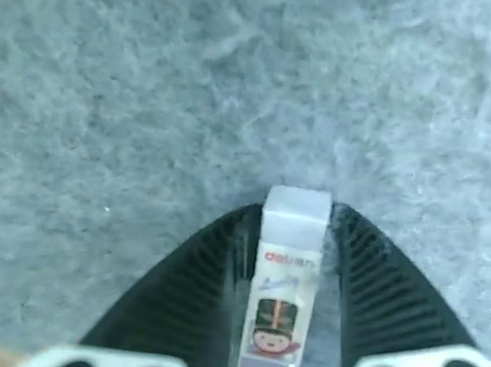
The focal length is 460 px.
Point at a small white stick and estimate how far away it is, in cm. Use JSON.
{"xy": [292, 264], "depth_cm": 10.9}
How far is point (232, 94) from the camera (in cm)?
11.4
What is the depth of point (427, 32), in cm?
10.6
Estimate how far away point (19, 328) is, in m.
0.14
